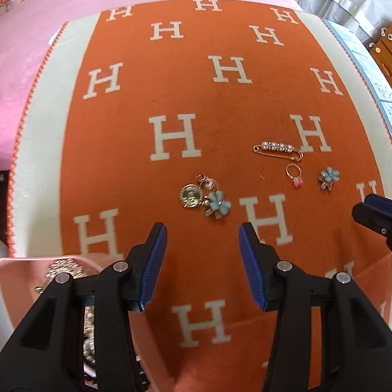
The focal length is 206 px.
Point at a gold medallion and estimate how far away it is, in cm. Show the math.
Location: (190, 196)
Edge pixels: (186, 185), (195, 208)
Span in pixels = √((195 - 186)² + (208 - 185)²) = 25 px
Physical span ≈ 2.0 cm
Distance = focal length × physical span / span in pixels = 206 × 2.0 / 25 = 16.5 cm
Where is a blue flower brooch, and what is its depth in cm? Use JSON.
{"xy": [217, 207], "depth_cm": 16.8}
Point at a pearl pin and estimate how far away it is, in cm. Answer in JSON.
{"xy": [275, 147], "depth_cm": 18.8}
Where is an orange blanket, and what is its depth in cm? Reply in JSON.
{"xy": [209, 102], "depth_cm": 19.7}
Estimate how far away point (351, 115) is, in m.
0.219
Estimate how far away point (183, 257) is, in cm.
15.4
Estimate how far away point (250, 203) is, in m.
0.172
